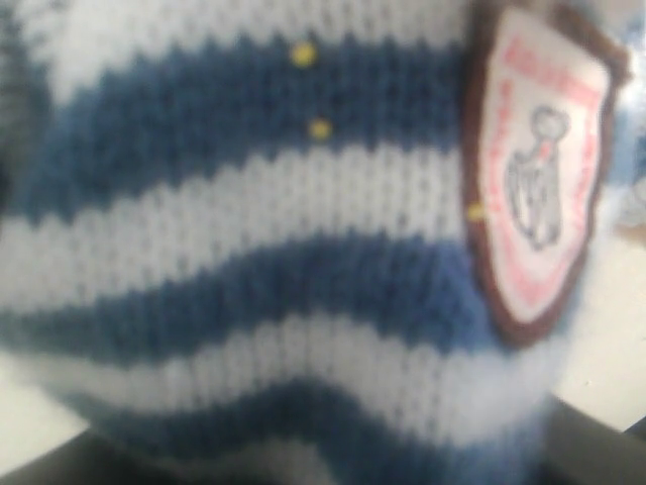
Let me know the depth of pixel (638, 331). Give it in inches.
10.2 inches.

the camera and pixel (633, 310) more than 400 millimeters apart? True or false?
False.

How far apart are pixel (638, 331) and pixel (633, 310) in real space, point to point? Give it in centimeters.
1.4 centimeters.

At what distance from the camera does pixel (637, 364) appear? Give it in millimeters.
266 millimeters.

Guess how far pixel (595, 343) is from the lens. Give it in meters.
0.259 meters.

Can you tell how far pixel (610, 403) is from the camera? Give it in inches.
10.7 inches.

